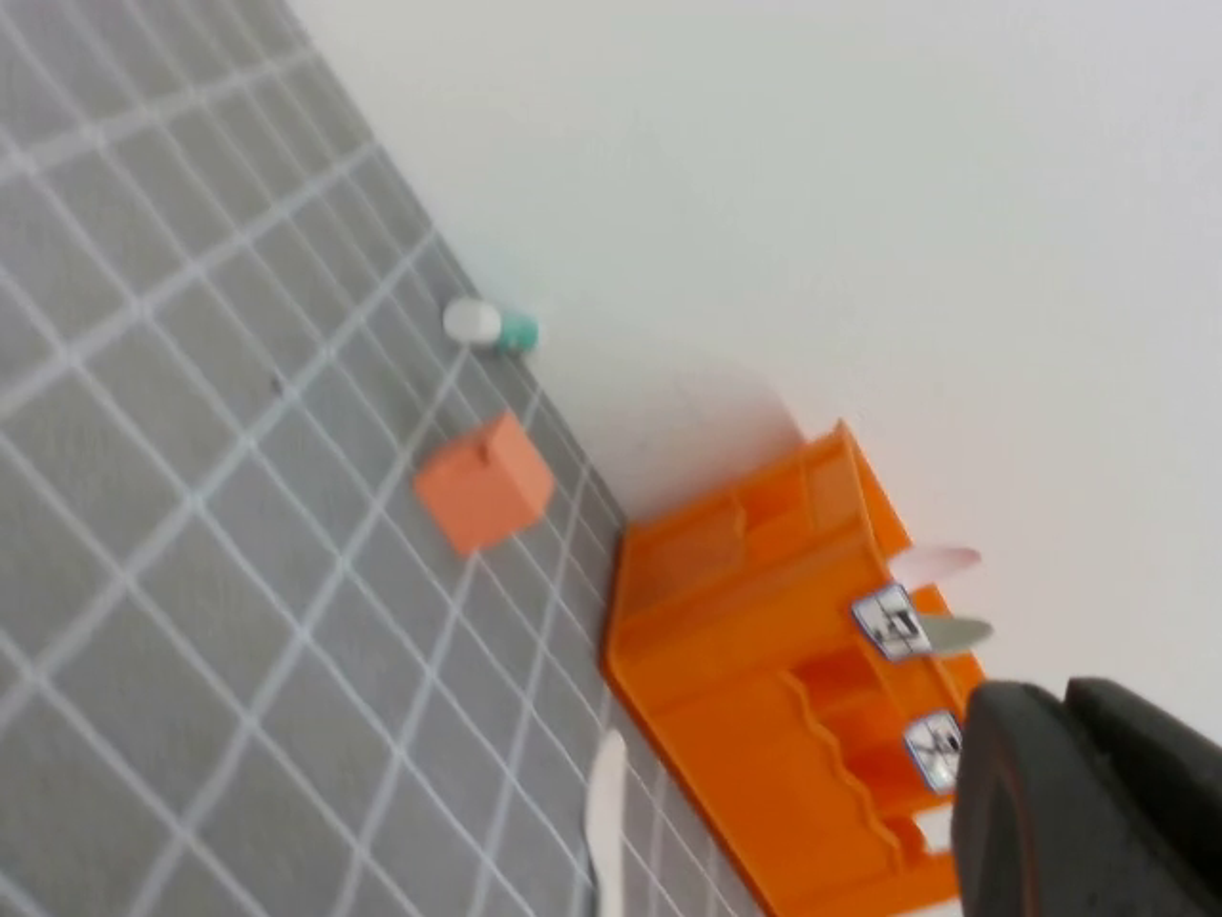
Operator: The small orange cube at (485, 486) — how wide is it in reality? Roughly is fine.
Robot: ~5 cm.
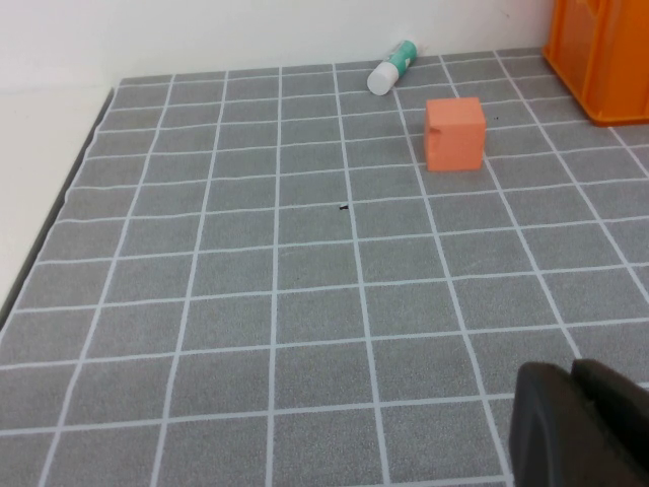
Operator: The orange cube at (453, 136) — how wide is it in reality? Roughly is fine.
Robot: ~4 cm.
